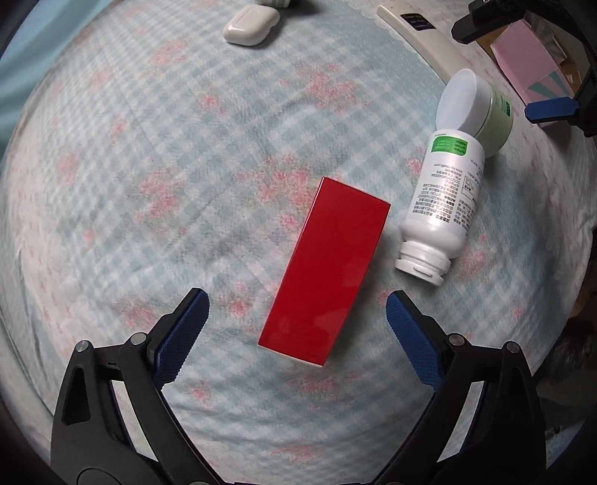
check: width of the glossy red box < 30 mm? no
